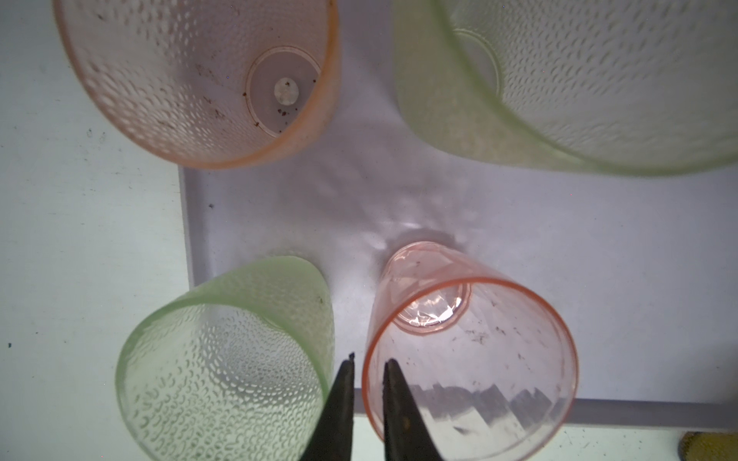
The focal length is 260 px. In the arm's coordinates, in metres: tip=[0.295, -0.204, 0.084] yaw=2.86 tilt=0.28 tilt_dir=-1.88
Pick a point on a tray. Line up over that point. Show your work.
Tray: pixel (624, 248)
Spot straight below the gripper: (365, 374)
Gap right in the image ~ 0.157 m
Gap up in the image ~ 0.026 m
Image right, in the arm's axes = (cos(yaw), sin(yaw)) = (cos(2.86), sin(2.86)) = (-0.961, 0.278)
Image up, in the arm's axes = (-sin(yaw), cos(yaw)) = (-0.278, -0.961)
Move = gap right * image right + gap up * image up = 0.157 * (-0.961, 0.278) + 0.026 * (-0.278, -0.961) = (-0.158, 0.019) m
New position = tip + move = (0.295, -0.204) + (-0.158, 0.019) = (0.137, -0.185) m
Distance to move = sqrt((-0.158)**2 + 0.019**2) = 0.159 m
Lined up to begin with (within 0.02 m)? 0.159 >= 0.02, so no
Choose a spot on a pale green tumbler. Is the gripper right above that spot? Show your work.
Pale green tumbler: pixel (224, 372)
Spot straight below the gripper: (365, 374)
Gap right in the image ~ -0.071 m
Gap up in the image ~ -0.027 m
Image right, in the arm's axes = (cos(yaw), sin(yaw)) = (cos(2.86), sin(2.86)) = (-0.961, 0.278)
Image up, in the arm's axes = (-sin(yaw), cos(yaw)) = (-0.278, -0.961)
Move = gap right * image right + gap up * image up = -0.071 * (-0.961, 0.278) + (-0.027) * (-0.278, -0.961) = (0.076, 0.006) m
New position = tip + move = (0.295, -0.204) + (0.076, 0.006) = (0.371, -0.198) m
Distance to move = sqrt(0.076**2 + 0.006**2) = 0.076 m
Lined up (within 0.02 m)? 0.076 >= 0.02, so no
